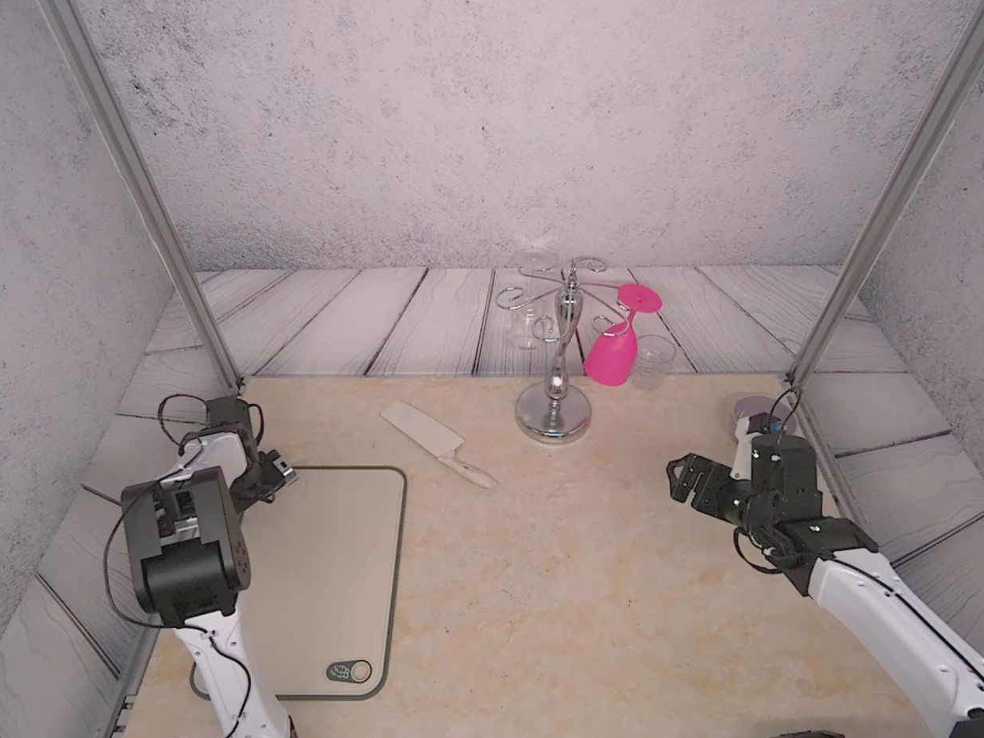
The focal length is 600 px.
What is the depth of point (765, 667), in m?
0.86
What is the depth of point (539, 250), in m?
1.05
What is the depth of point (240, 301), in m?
1.13
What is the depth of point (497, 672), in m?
0.86
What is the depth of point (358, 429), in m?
1.17
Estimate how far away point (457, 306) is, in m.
1.14
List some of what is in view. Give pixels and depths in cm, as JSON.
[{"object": "clear plastic cup", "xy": [655, 352], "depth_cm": 122.1}, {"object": "pink plastic wine glass", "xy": [610, 359], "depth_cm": 105.1}, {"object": "silver glass holder stand", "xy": [555, 413], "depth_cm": 116.5}]
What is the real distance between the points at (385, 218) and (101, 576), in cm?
69.9
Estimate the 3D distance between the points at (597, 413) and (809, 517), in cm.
56.5
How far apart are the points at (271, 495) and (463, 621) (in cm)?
36.3
